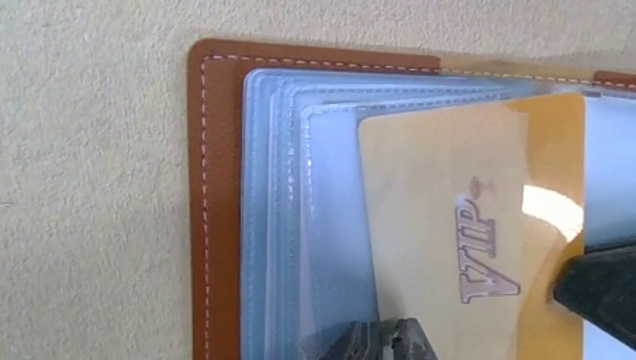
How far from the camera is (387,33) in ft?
0.479

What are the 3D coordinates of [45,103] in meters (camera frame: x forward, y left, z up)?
(0.135, 0.054, 0.015)

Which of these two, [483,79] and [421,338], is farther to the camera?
[483,79]

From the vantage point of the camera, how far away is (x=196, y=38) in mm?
138

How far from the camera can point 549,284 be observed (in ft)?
0.482

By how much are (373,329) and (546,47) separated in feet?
0.283

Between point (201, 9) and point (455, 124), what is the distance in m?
0.061

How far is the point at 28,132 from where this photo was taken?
13.5 centimetres

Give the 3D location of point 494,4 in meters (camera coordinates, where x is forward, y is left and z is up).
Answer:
(0.150, -0.044, 0.044)

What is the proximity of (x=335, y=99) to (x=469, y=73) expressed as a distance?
0.119ft

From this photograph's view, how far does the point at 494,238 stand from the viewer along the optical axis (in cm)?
14.5

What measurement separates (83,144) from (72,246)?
0.023 meters

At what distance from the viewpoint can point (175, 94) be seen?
0.457ft

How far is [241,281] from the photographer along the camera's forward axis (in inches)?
5.79

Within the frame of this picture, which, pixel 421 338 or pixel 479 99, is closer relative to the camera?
pixel 421 338

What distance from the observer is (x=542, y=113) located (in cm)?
13.9

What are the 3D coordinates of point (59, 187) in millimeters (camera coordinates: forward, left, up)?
(139, 54, -2)

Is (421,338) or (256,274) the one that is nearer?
(421,338)

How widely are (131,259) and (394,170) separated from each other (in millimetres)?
64

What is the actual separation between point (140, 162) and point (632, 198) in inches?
4.82

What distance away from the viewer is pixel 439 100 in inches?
5.59
